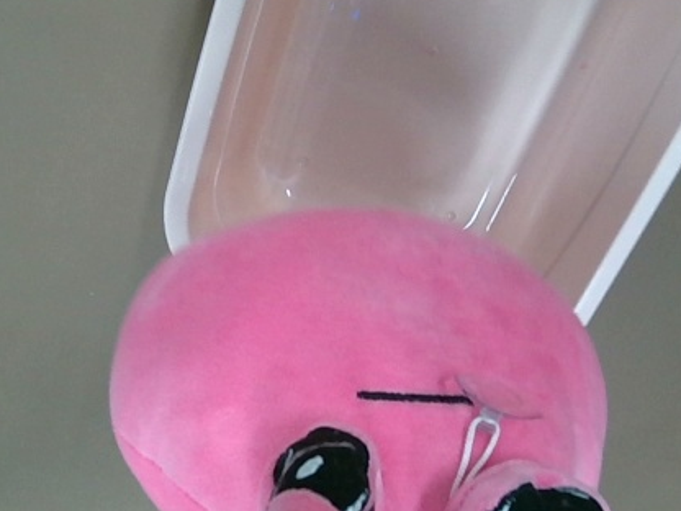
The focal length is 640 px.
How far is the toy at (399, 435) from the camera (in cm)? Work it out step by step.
Real span ≈ 15.5 cm
Endpoints: (129, 465), (604, 414)
Span in the image = √((604 - 129)² + (465 - 414)²) = 478 px
Depth = focal length · real span / span in the image = 640 · 15.5 / 478 = 20.8 cm
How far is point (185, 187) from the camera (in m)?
0.315
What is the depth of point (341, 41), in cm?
41.0
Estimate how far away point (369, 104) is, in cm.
42.8
